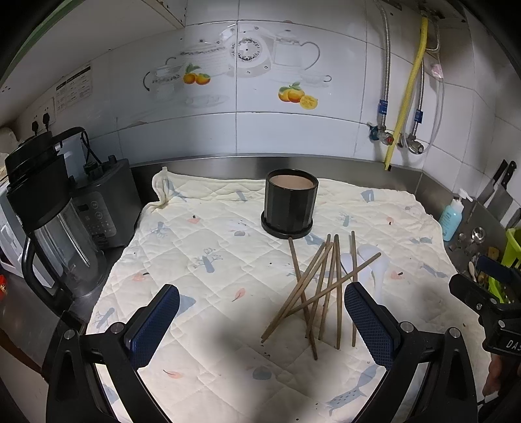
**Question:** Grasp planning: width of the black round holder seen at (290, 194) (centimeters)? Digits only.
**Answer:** 9.5

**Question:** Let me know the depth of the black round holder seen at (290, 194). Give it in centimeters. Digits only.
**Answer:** 34.5

